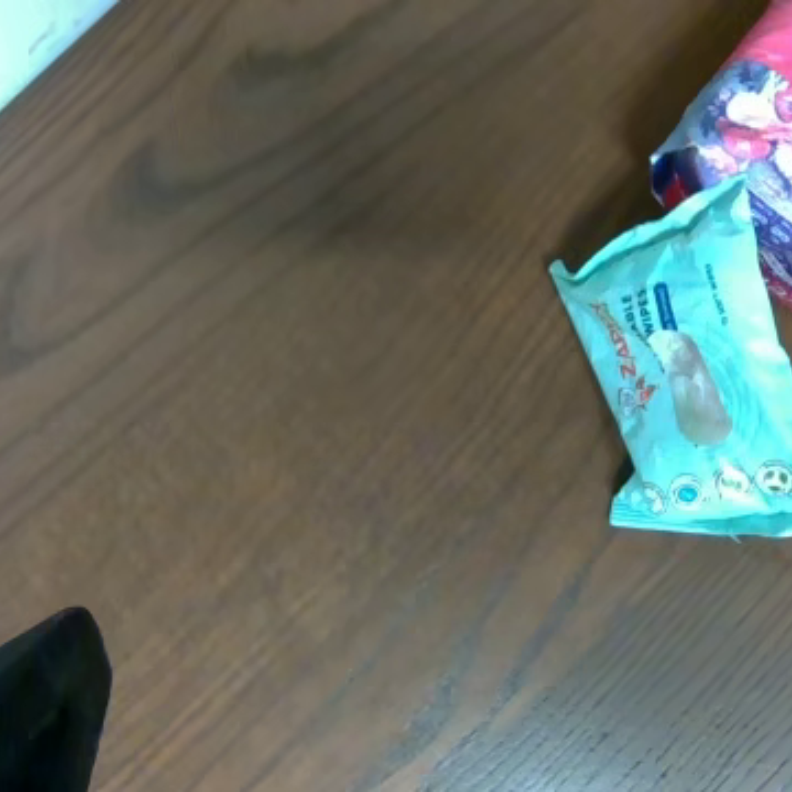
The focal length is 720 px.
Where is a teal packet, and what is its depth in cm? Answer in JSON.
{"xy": [663, 298], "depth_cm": 25.2}
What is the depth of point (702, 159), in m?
0.242
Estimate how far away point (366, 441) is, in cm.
29.6
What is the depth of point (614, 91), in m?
0.305
